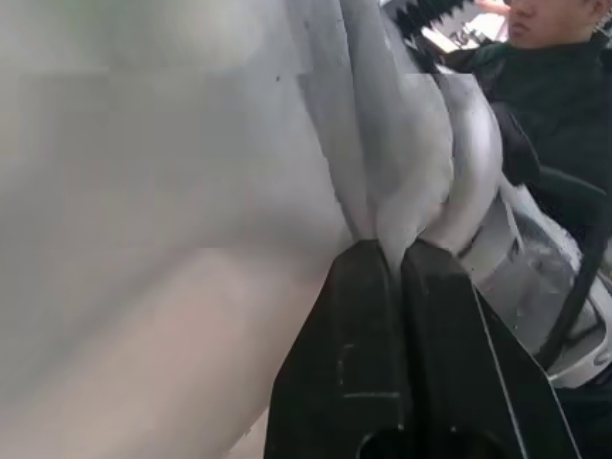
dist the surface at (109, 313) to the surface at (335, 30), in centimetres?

Approx. 6cm.

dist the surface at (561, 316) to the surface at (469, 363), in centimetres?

Approx. 14cm.

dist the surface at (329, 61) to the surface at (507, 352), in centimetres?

Approx. 5cm.

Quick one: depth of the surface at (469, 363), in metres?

Approx. 0.06m.

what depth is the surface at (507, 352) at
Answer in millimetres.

Approx. 67mm.

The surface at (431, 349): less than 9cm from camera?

Yes.

